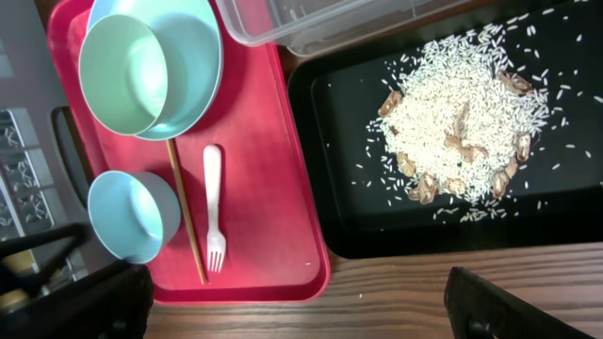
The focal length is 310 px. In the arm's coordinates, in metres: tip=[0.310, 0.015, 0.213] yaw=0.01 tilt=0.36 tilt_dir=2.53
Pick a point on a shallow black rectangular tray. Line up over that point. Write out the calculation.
Shallow black rectangular tray: at (337, 90)
Where the gripper would land: (366, 158)
Offset right in the picture ≈ -0.030 m
Offset up in the picture ≈ 0.064 m
Picture right, in the arm's axes = (cos(yaw), sin(yaw)) = (cos(0.01), sin(0.01)) = (1.000, 0.010)
Picture up, in the arm's axes = (-sin(yaw), cos(yaw)) = (-0.010, 1.000)
Move = offset right × picture right + offset up × picture up = -0.030 × (1.000, 0.010) + 0.064 × (-0.010, 1.000) = (-0.031, 0.064) m
New position = tip + move = (0.310, 0.015) + (-0.031, 0.064) = (0.279, 0.079) m
Length of the move = √((-0.031)² + 0.064²) = 0.071 m
Lined up to begin with (within 0.02 m)? 0.071 ≥ 0.02, so no
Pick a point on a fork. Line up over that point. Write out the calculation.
Fork: at (212, 155)
Where the gripper would land: (366, 158)
Offset right in the picture ≈ -0.172 m
Offset up in the picture ≈ -0.007 m
Picture right, in the arm's axes = (cos(yaw), sin(yaw)) = (cos(0.01), sin(0.01)) = (1.000, 0.010)
Picture up, in the arm's axes = (-sin(yaw), cos(yaw)) = (-0.010, 1.000)
Move = offset right × picture right + offset up × picture up = -0.172 × (1.000, 0.010) + (-0.007) × (-0.010, 1.000) = (-0.172, -0.009) m
New position = tip + move = (0.310, 0.015) + (-0.172, -0.009) = (0.138, 0.006) m
Length of the move = √((-0.172)² + (-0.009)²) = 0.172 m
Lined up to begin with (within 0.02 m)? 0.172 ≥ 0.02, so no
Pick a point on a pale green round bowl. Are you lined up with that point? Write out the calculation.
Pale green round bowl: at (122, 57)
Where the gripper would land: (366, 158)
Offset right in the picture ≈ -0.279 m
Offset up in the picture ≈ 0.104 m
Picture right, in the arm's axes = (cos(yaw), sin(yaw)) = (cos(0.01), sin(0.01)) = (1.000, 0.010)
Picture up, in the arm's axes = (-sin(yaw), cos(yaw)) = (-0.010, 1.000)
Move = offset right × picture right + offset up × picture up = -0.279 × (1.000, 0.010) + 0.104 × (-0.010, 1.000) = (-0.280, 0.101) m
New position = tip + move = (0.310, 0.015) + (-0.280, 0.101) = (0.030, 0.116) m
Length of the move = √((-0.280)² + 0.101²) = 0.298 m
Lined up (within 0.02 m)? 0.298 ≥ 0.02, so no
